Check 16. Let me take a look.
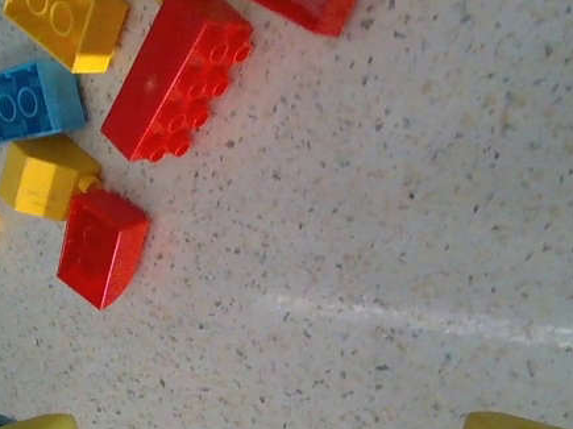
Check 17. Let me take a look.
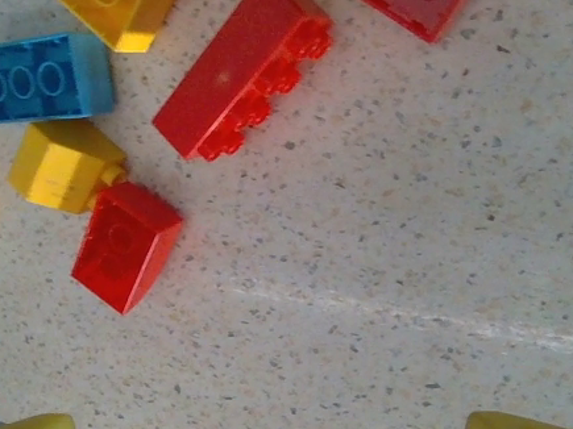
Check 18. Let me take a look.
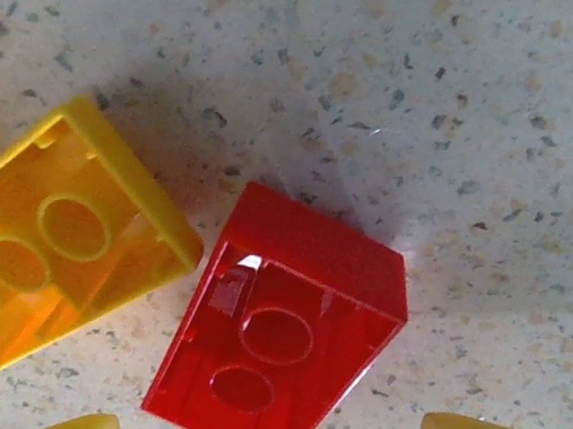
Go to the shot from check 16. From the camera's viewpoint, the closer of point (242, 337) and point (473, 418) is point (473, 418).
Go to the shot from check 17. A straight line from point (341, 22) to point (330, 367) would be 13.6 cm long.
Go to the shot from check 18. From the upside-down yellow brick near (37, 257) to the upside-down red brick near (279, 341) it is 4.6 cm.
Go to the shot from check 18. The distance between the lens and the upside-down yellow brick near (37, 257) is 9.0 cm.
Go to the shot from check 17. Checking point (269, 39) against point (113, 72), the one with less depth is point (269, 39).
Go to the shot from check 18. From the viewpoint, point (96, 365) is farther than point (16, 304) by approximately 3.2 cm.
